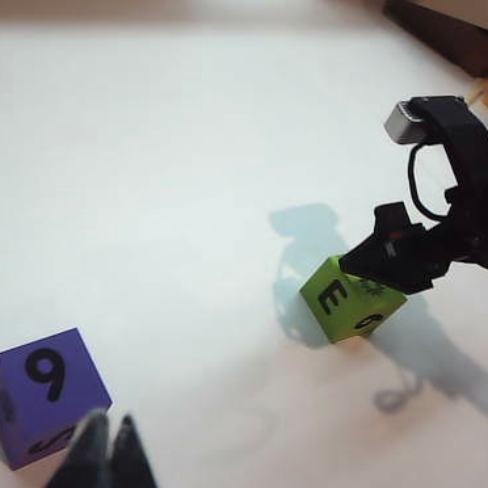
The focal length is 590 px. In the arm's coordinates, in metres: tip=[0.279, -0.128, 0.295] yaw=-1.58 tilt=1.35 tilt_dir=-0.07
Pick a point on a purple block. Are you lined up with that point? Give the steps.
Purple block: pixel (43, 396)
Going straight down, the gripper lands: below the picture
Gap right in the picture: about 0.004 m
Gap up in the picture: about 0.122 m
Picture right, in the arm's axes = (cos(yaw), sin(yaw)) = (cos(-1.58), sin(-1.58)) = (-0.009, -1.000)
Picture up, in the arm's axes = (-sin(yaw), cos(yaw)) = (1.000, -0.009)
Move = gap right * picture right + gap up * picture up = 0.004 * (-0.009, -1.000) + 0.122 * (1.000, -0.009) = (0.122, -0.005) m
New position = tip + move = (0.279, -0.128) + (0.122, -0.005) = (0.401, -0.133) m
Length of the move = sqrt(0.122^2 + (-0.005)^2) = 0.122 m
Lined up (within 0.02 m)? 0.122 >= 0.02, so no
